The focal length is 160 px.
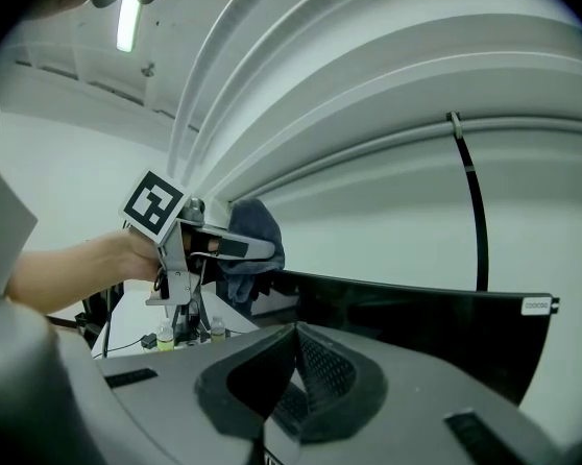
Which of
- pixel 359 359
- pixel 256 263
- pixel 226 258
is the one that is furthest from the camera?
pixel 256 263

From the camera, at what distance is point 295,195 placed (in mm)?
883

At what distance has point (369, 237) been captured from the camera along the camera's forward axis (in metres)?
0.52

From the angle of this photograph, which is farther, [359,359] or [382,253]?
[382,253]

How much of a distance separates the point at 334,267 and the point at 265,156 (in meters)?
0.69

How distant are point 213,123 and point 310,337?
1.18m

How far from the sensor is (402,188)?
18.52 inches

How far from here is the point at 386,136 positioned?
514 millimetres

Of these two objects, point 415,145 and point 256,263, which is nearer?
point 256,263

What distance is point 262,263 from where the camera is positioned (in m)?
0.21

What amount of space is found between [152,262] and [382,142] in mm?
745

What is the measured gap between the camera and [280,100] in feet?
2.20

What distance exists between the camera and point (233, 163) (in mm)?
1214

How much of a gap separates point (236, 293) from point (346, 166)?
68.3 cm

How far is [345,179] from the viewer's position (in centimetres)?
65.6

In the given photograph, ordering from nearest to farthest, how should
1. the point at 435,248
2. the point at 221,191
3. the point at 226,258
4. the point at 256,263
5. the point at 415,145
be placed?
the point at 226,258 < the point at 256,263 < the point at 435,248 < the point at 415,145 < the point at 221,191

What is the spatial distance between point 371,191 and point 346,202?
0.366 feet

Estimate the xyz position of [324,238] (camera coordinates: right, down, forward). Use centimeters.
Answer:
(14.5, 2.4, 66.6)

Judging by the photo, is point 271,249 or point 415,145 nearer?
point 271,249

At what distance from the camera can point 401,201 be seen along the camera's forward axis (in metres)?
0.46

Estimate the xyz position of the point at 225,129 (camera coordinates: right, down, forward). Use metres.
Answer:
(-0.576, -0.908, 1.227)

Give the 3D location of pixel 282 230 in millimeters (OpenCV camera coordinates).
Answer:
(-51, -9, 900)

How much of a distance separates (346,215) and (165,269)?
60.1cm
